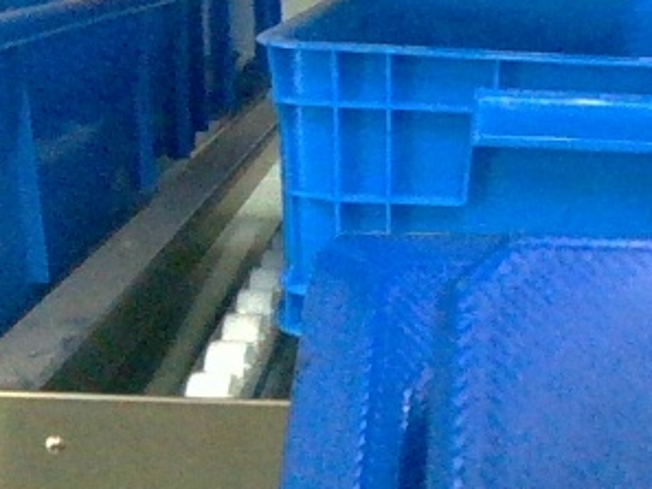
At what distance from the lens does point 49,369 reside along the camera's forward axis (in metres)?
0.44

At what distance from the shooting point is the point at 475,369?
0.224 feet

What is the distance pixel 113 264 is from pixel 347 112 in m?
0.20

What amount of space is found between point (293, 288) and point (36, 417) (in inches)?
5.54

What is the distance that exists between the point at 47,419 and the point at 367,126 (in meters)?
0.20

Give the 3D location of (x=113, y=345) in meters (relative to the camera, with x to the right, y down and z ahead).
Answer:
(-0.113, 0.055, 0.506)

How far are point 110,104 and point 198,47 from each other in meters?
0.23

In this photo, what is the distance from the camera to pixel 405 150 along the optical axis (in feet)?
1.47

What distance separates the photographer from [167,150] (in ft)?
2.63

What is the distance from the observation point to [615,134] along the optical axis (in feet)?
1.35

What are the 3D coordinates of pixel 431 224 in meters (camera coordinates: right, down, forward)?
(0.055, -0.010, 0.461)

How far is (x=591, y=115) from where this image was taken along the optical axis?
1.344 feet

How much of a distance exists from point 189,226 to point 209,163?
0.457ft

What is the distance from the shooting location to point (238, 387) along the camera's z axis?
48.6 cm

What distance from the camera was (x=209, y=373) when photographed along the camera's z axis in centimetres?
49.1

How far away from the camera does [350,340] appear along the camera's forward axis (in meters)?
0.07

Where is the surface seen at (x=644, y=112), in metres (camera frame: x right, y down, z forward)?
(0.150, -0.063, 0.406)
